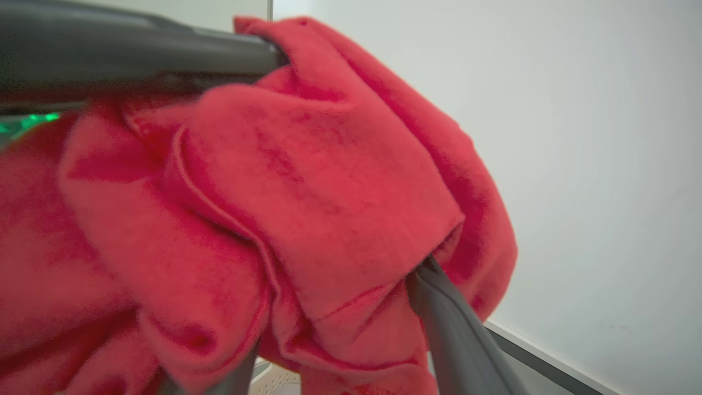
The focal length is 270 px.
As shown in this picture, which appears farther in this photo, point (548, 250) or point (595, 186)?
point (548, 250)

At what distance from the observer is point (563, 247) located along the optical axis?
0.546m

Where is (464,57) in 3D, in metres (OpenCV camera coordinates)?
(0.244, -0.342, 0.557)

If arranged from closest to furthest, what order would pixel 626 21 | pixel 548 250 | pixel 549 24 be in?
pixel 626 21
pixel 549 24
pixel 548 250

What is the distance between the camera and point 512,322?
66.6 cm

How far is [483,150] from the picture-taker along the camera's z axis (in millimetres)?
592

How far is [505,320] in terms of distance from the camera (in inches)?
26.59

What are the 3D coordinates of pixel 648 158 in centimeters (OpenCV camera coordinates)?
(50.0, -10.1, 42.0)

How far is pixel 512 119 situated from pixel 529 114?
0.031 meters

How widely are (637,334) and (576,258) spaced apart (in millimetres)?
189

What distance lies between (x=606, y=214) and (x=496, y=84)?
0.325 metres

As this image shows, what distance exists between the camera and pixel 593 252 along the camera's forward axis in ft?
1.684

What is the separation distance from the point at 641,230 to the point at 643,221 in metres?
0.017

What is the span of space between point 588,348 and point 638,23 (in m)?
0.625

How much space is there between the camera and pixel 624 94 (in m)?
0.415

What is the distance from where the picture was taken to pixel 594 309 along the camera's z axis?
541mm

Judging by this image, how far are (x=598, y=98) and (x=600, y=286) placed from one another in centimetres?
36.1

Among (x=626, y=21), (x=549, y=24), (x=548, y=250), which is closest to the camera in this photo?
(x=626, y=21)

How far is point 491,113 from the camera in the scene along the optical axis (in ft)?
1.834

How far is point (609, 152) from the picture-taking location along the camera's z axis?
0.453 m

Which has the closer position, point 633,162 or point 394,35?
point 633,162

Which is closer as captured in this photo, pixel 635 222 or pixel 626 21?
pixel 626 21

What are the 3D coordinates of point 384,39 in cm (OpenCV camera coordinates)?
(8.8, -44.7, 65.9)
